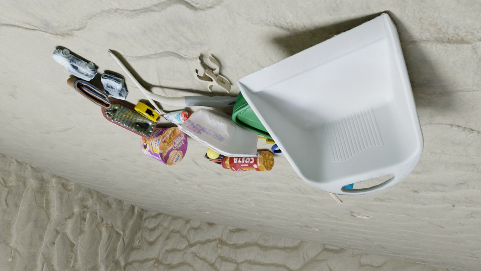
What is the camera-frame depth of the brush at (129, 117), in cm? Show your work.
Edge pixels: (102, 107), (153, 131)
True span across the line of sight ≈ 14.9 cm
Apparent span = √((153 - 102)² + (131 - 107)²) = 56 px
Focal length ≈ 340 px
Distance = focal length · true span / apparent span = 340 · 14.9 / 56 = 90.5 cm
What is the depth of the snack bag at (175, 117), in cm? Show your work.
Edge pixels: (164, 118), (191, 113)
True span across the line of sight ≈ 6.7 cm
Apparent span = √((191 - 164)² + (118 - 113)²) = 27 px
Distance = focal length · true span / apparent span = 340 · 6.7 / 27 = 84.4 cm
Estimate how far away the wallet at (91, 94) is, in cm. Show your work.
Edge pixels: (68, 78), (110, 105)
True span across the line of sight ≈ 11.8 cm
Apparent span = √((110 - 68)² + (105 - 78)²) = 50 px
Distance = focal length · true span / apparent span = 340 · 11.8 / 50 = 80.2 cm
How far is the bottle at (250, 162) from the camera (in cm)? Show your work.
Edge pixels: (220, 161), (274, 161)
True span across the line of sight ≈ 15.8 cm
Apparent span = 274 - 220 = 54 px
Distance = focal length · true span / apparent span = 340 · 15.8 / 54 = 99.5 cm
